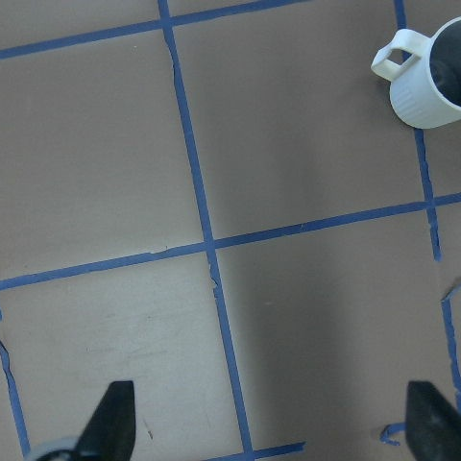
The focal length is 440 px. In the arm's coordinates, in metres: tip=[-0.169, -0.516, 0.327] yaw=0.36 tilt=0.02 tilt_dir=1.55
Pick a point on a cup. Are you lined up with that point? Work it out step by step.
Cup: pixel (459, 74)
Where the gripper would land: (242, 259)
Gap right in the picture ≈ 0.224 m
Gap up in the picture ≈ 0.190 m
Picture right, in the arm's axes = (cos(yaw), sin(yaw)) = (cos(0.36), sin(0.36)) = (0.936, 0.352)
Picture up, in the arm's axes = (-sin(yaw), cos(yaw)) = (-0.352, 0.936)
Move = gap right × picture right + gap up × picture up = 0.224 × (0.936, 0.352) + 0.190 × (-0.352, 0.936) = (0.143, 0.257) m
New position = tip + move = (-0.169, -0.516) + (0.143, 0.257) = (-0.026, -0.259) m
Distance to move = √(0.143² + 0.257²) = 0.294 m
Lined up (within 0.02 m)? 0.294 ≥ 0.02, so no
